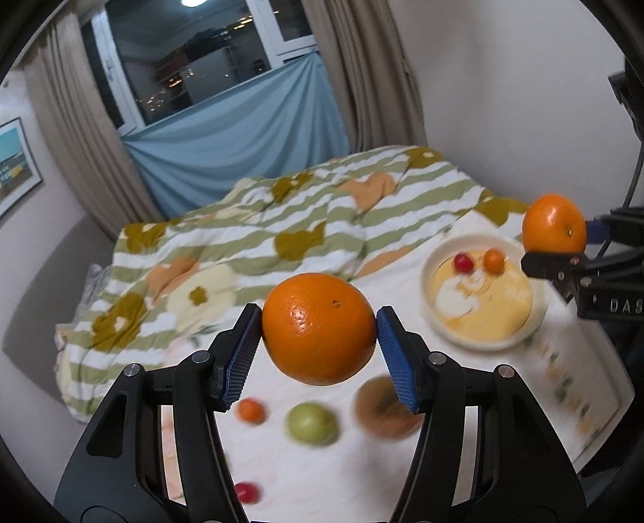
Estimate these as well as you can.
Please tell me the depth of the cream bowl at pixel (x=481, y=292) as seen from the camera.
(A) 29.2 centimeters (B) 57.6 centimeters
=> (A) 29.2 centimeters
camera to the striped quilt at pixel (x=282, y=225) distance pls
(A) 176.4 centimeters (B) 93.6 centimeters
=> (B) 93.6 centimeters
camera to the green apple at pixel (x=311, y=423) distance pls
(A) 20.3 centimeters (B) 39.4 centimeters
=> (A) 20.3 centimeters
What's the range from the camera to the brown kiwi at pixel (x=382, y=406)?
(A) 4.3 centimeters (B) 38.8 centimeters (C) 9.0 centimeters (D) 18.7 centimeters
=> (D) 18.7 centimeters
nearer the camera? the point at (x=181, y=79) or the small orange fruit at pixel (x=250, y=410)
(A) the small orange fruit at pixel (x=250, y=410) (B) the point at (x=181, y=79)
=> (A) the small orange fruit at pixel (x=250, y=410)
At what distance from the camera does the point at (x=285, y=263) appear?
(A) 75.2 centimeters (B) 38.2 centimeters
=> (A) 75.2 centimeters
